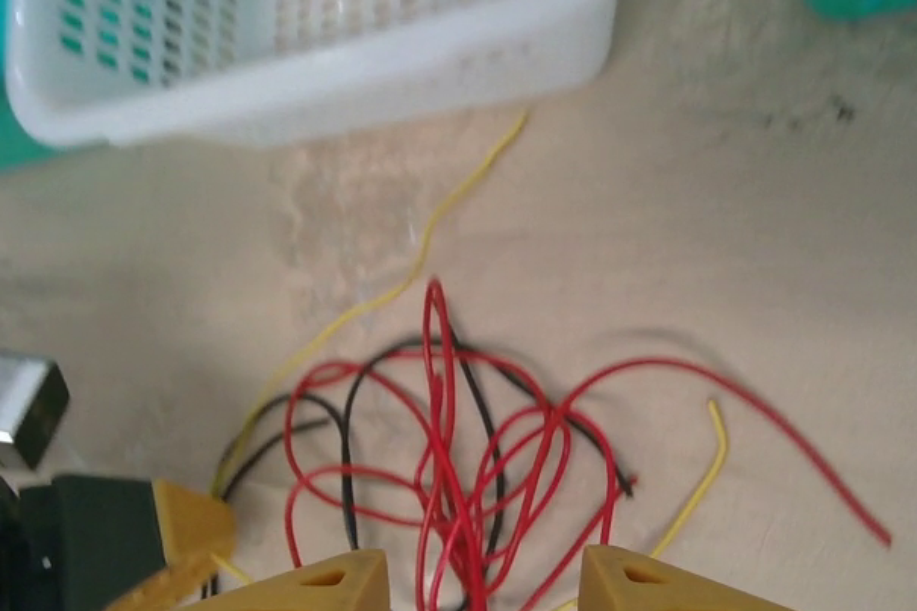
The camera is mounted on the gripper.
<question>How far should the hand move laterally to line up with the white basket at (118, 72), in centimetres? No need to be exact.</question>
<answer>17 cm to the left</answer>
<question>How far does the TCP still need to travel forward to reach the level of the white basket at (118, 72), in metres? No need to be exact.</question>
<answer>0.23 m</answer>
